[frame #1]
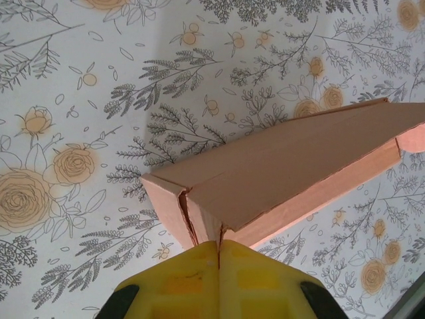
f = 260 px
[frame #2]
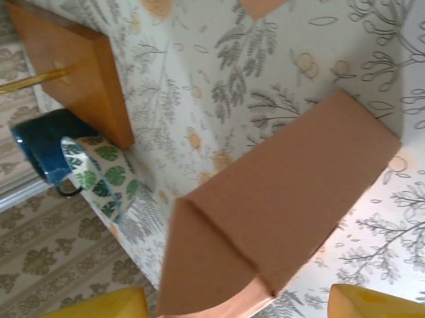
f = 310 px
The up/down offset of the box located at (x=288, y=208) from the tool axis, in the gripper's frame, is 1.9 centimetres up.
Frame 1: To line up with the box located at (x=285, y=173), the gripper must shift right.
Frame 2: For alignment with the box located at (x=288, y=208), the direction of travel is right.
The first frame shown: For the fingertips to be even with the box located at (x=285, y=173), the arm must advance 4.1 centimetres.
